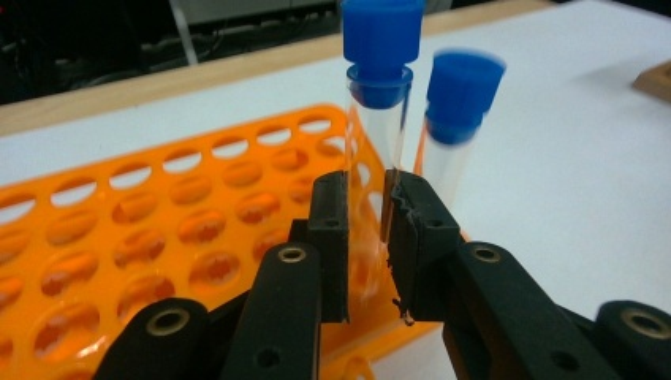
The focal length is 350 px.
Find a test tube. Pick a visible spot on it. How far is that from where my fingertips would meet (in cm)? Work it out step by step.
Where the fingertips would meet: at (364, 213), depth ≈ 11.4 cm
Test tube: at (467, 73), depth ≈ 7.6 cm
Ahead = object depth - fingertip depth = 7.6 - 11.4 = -3.8 cm
Right of the fingertips ≈ 2.0 cm
Down from the fingertips ≈ -3.3 cm
Distance = sqrt(ahead^2 + right^2 + down^2) = sqrt((-3.8)^2 + 2.0^2 + (-3.3)^2) = 5.4 cm
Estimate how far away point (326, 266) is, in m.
0.08
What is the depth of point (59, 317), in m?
0.11
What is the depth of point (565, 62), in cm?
34.1
